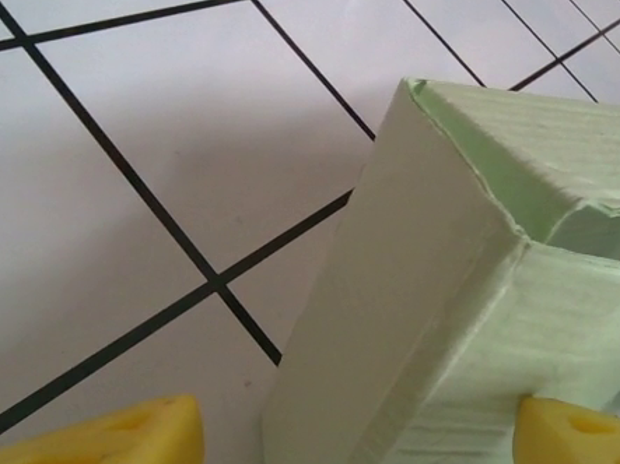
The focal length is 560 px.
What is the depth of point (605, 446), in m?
0.073
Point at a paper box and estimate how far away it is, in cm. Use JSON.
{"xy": [465, 305], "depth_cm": 7.7}
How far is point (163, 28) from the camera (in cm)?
20.8
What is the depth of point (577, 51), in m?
0.395
